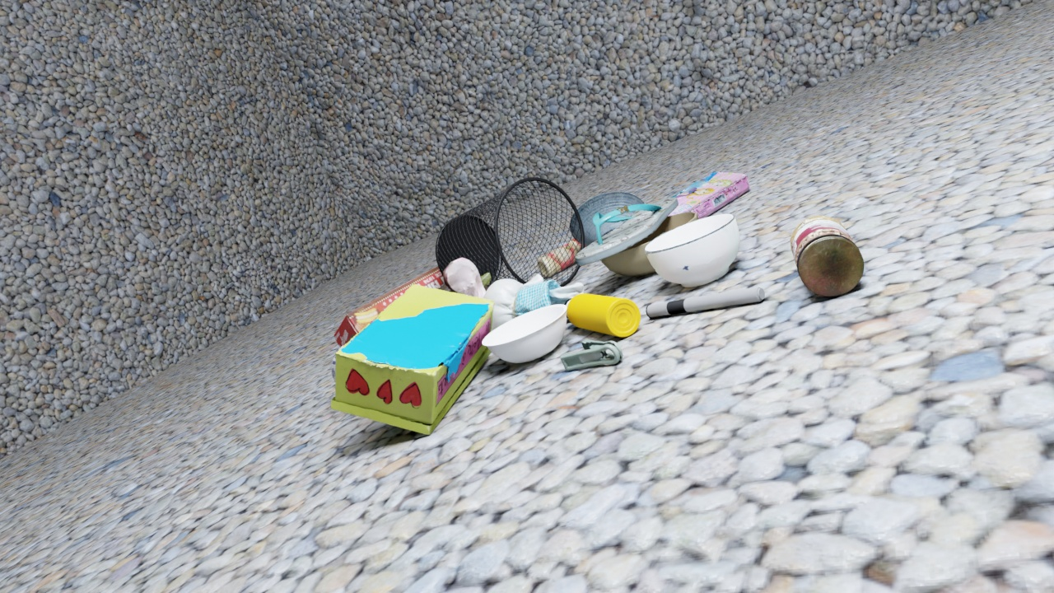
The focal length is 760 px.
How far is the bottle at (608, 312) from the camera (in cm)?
89.4
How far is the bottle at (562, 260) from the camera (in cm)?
136.3
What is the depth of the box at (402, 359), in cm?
88.7
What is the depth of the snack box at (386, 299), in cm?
140.7
